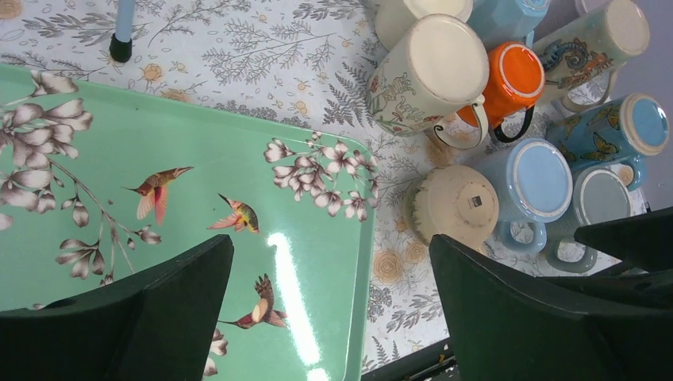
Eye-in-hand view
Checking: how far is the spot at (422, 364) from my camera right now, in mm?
420 millimetres
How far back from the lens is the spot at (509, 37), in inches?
16.9 inches
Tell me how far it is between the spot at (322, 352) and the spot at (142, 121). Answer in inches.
12.4 inches
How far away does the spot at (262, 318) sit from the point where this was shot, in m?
0.361 metres
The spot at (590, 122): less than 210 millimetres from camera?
no
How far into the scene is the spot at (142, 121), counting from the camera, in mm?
353 millimetres
